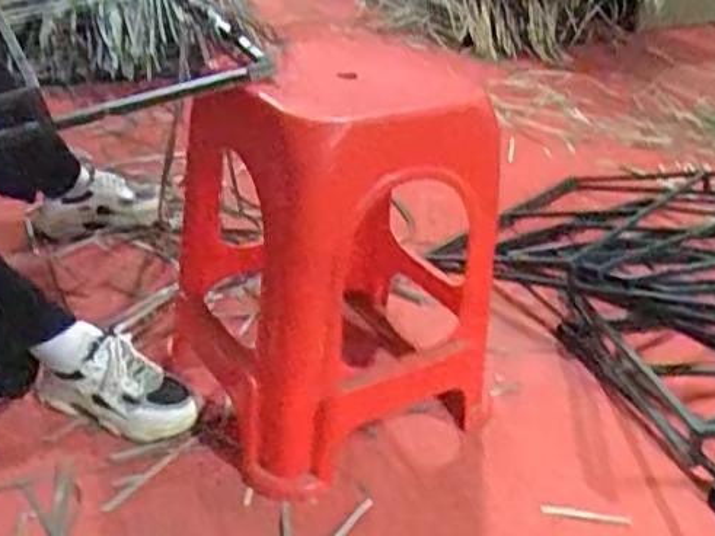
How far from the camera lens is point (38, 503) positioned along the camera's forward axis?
3.376 ft

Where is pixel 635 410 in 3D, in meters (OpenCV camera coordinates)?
(0.410, 0.209, 1.222)

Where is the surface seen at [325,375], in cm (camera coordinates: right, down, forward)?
(-4.1, 13.8, 106.0)

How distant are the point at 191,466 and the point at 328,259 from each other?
334mm

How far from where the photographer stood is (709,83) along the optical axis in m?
2.534

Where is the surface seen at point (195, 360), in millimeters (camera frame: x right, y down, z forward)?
(-262, 150, 1330)

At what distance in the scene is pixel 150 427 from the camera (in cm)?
113.1

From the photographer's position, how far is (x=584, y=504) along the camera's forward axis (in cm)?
109.8

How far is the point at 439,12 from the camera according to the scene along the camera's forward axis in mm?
2832

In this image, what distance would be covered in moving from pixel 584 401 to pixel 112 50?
146.4cm

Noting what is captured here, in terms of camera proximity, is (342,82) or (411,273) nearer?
(342,82)

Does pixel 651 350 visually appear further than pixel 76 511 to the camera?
Yes

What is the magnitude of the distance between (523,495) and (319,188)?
0.492 m

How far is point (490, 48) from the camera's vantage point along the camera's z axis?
9.306 ft

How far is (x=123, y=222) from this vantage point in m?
1.597

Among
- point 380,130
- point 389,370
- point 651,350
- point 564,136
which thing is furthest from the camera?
point 564,136

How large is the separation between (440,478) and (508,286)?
48.1cm

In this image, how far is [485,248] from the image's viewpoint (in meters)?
1.115

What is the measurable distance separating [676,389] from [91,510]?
0.857 metres

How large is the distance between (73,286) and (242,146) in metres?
0.533

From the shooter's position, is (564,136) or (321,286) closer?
(321,286)

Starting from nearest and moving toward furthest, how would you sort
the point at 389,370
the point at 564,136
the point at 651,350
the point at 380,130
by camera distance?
the point at 380,130 < the point at 389,370 < the point at 651,350 < the point at 564,136

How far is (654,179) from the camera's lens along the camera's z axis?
176.9 cm
